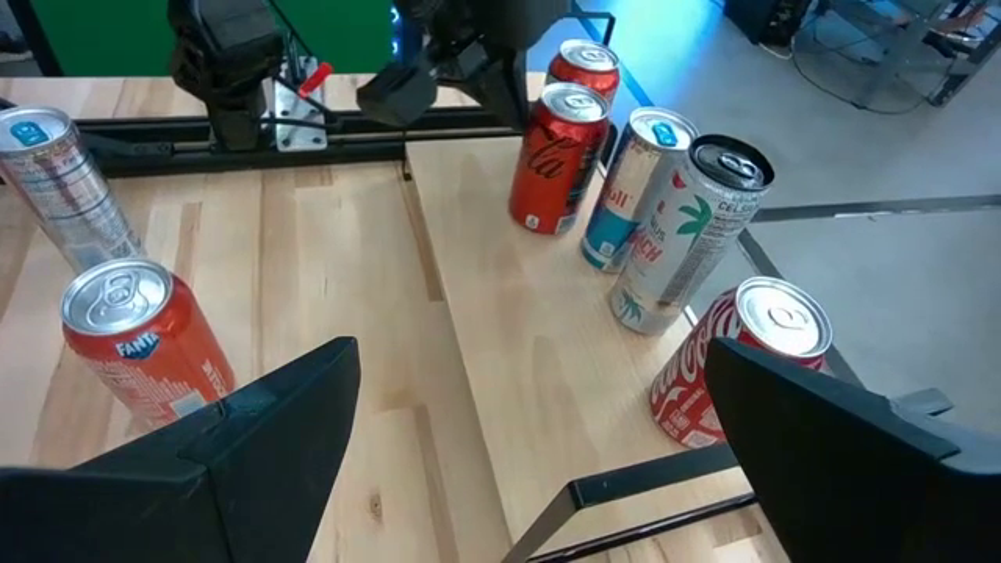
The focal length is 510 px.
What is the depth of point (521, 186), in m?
0.437
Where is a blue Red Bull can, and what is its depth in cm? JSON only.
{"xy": [635, 186], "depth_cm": 37.5}
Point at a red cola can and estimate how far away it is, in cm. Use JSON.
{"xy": [690, 385], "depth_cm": 31.2}
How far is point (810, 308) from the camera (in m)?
0.284
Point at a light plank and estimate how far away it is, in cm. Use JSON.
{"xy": [516, 360], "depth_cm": 37.8}
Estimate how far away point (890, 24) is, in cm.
260.6
